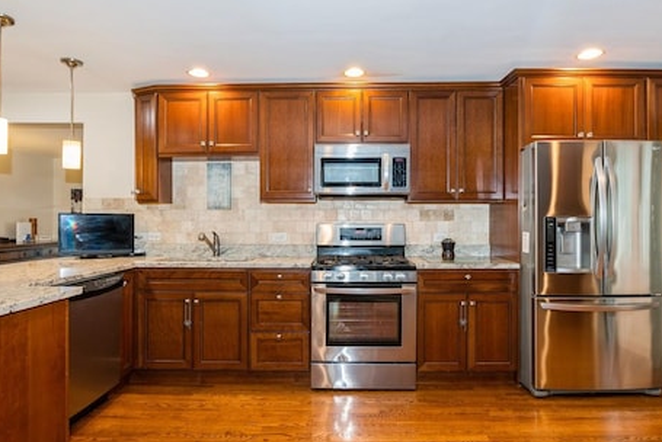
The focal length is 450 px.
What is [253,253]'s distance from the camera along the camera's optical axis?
3.92m

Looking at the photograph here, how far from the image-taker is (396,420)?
2.75m

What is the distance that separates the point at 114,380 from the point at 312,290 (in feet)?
4.76

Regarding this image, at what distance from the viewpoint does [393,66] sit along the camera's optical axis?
3208 mm

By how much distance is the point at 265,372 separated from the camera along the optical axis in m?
3.44

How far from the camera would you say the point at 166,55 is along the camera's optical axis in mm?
3036

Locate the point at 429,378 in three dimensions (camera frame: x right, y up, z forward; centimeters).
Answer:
(74, -118, 337)

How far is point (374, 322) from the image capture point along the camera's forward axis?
10.7 ft

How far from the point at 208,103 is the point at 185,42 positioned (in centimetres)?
84

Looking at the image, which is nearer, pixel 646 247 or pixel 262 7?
pixel 262 7

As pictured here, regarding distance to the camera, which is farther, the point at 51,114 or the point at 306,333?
the point at 51,114

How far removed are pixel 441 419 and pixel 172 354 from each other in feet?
6.45

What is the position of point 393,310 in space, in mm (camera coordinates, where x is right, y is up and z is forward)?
(453, -644, 3239)

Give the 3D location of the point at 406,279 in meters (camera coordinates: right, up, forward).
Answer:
(0.55, -0.42, 3.23)

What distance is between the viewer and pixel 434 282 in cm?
327

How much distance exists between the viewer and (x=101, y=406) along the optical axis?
296 cm

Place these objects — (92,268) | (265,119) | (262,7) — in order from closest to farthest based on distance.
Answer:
(262,7), (92,268), (265,119)

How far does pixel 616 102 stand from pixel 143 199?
147 inches

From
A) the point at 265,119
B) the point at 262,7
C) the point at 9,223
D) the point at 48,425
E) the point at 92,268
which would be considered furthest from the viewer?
the point at 9,223

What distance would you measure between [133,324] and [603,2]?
3.58 m

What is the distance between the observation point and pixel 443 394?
315 cm

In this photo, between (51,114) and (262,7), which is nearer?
(262,7)

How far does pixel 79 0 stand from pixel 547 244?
3.10 meters
